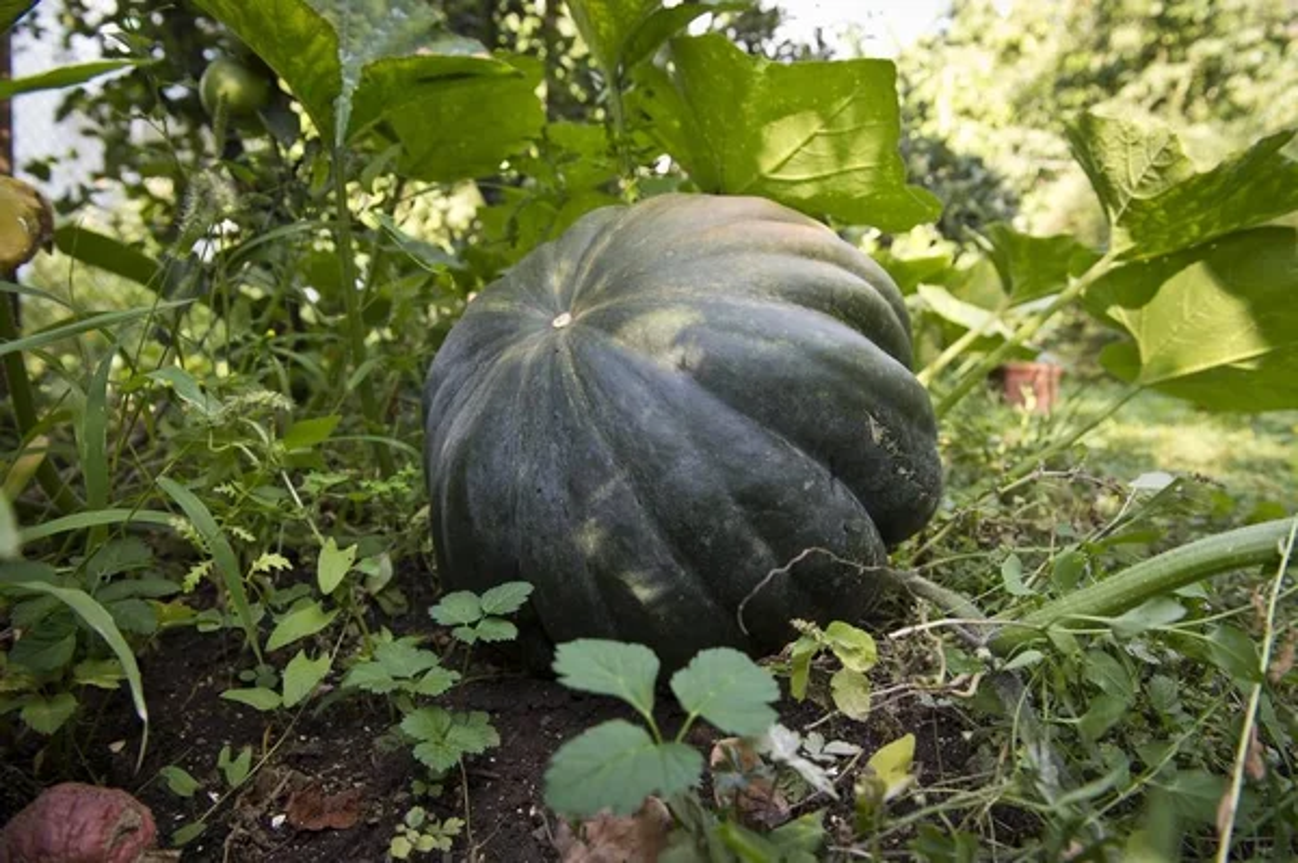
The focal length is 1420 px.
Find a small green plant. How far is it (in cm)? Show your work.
Position in the image: (435, 680)
Edges: (405, 740), (507, 582)
Apparent size = √((507 − 405)² + (740 − 582)²) = 188 px
True size ≈ 10.6 cm
Distance from the camera = focal length × true size ÷ apparent size = 1420 × 10.6 ÷ 188 = 80.1 cm
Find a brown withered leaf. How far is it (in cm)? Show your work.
Position in the image: (745, 784)
Edges: (717, 742), (777, 825)
Apparent size = √((777 − 717)² + (825 − 742)²) = 102 px
True size ≈ 5.2 cm
Distance from the camera = focal length × true size ÷ apparent size = 1420 × 5.2 ÷ 102 = 72.4 cm
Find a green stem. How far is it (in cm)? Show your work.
Position in the image: (355, 308)
Edges: (334, 148), (386, 476)
Apparent size = √((386 − 334)² + (476 − 148)²) = 332 px
True size ≈ 25.9 cm
Distance from the camera = focal length × true size ÷ apparent size = 1420 × 25.9 ÷ 332 = 110.8 cm
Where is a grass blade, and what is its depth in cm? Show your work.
Position in the image: (96, 442)
Edges: (94, 546), (109, 353)
Apparent size = √((109 − 94)² + (546 − 353)²) = 194 px
True size ≈ 11.6 cm
Distance from the camera = focal length × true size ÷ apparent size = 1420 × 11.6 ÷ 194 = 84.9 cm
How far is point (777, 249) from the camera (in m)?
0.95
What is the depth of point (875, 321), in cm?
96.5
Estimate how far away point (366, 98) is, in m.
1.04
